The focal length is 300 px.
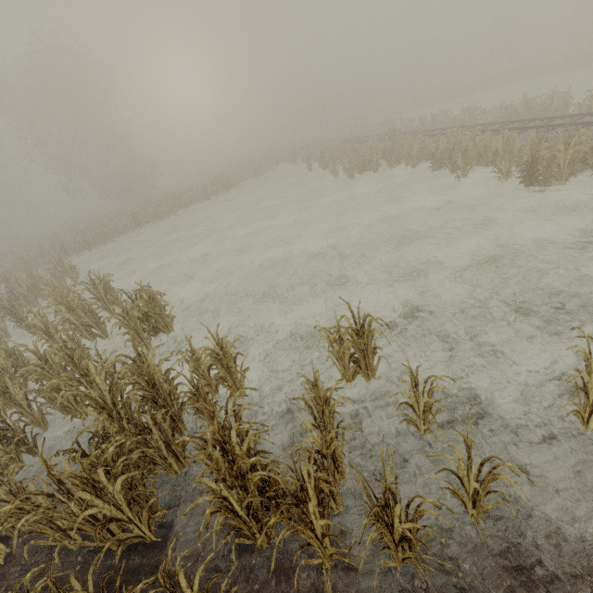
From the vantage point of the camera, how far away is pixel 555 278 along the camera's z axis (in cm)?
665

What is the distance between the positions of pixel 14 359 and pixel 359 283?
10174 mm

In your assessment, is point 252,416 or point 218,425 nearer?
point 218,425

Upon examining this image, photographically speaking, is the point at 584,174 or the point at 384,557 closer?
the point at 384,557

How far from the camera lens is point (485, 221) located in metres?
10.0

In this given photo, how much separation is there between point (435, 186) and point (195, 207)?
22540 millimetres

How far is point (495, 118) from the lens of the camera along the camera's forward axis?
72.3 feet

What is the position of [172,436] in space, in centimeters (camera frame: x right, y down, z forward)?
(-193, 219, 462)

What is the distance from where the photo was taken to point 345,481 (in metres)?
4.07

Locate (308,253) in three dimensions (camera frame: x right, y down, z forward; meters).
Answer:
(0.47, -1.75, 12.02)

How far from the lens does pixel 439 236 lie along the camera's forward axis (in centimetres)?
1005

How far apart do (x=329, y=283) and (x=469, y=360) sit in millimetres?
4829

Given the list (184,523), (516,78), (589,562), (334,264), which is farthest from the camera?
(516,78)

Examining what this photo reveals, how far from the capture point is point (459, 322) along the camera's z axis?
6301 mm

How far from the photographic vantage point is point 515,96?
109ft

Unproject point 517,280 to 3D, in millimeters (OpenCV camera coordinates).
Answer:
(5191, -381, 6965)

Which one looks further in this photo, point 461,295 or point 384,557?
point 461,295

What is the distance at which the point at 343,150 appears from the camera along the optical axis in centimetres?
2395

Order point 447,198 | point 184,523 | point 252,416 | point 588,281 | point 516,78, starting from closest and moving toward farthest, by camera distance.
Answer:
point 184,523
point 252,416
point 588,281
point 447,198
point 516,78

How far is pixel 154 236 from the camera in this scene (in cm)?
2300
